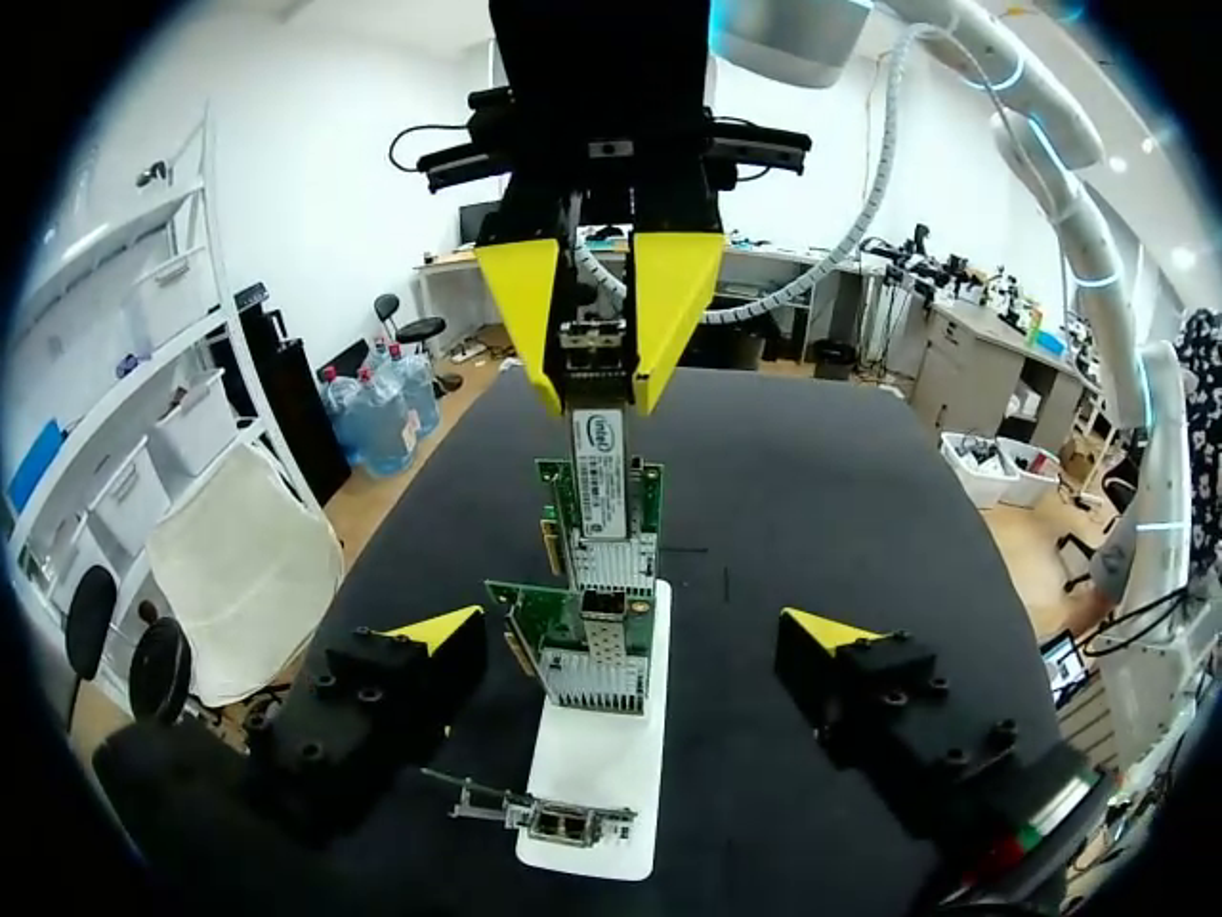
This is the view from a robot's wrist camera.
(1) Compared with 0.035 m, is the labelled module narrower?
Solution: yes
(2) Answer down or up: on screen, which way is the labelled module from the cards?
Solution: up
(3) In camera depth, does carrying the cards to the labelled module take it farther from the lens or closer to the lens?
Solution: closer
